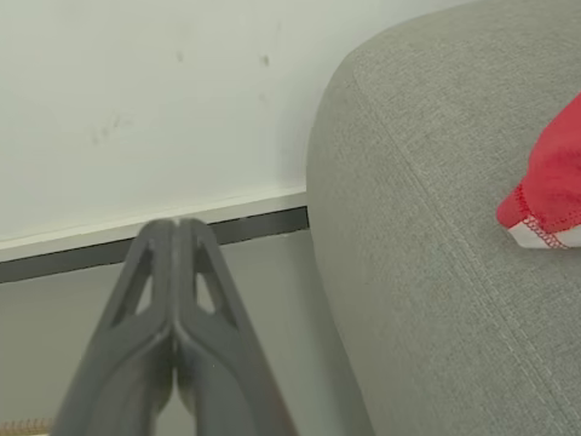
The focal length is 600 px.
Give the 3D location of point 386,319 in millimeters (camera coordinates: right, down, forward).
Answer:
(59, 61, 387)

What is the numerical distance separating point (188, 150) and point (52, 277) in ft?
0.919

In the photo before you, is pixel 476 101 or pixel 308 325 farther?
pixel 308 325

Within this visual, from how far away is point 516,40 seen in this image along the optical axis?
42.7 cm

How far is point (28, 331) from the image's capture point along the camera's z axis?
2.428 feet

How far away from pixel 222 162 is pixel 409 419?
44.1 cm

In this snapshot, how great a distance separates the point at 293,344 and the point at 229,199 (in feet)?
0.665

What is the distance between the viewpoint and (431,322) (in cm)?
33.8

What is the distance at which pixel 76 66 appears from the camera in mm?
623

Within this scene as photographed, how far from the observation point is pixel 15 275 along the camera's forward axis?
789 millimetres

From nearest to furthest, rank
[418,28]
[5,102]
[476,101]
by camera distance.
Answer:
1. [476,101]
2. [418,28]
3. [5,102]

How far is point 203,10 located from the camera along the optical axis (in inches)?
24.04

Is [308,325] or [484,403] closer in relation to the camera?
[484,403]

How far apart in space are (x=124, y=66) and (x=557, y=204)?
1.609 ft

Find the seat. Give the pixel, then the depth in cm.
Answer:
(574, 419), 25.8 cm

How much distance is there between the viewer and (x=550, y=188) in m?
0.275

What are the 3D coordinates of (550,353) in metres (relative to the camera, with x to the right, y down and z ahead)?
(0.110, 0.057, 0.276)

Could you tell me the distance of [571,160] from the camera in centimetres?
27.1
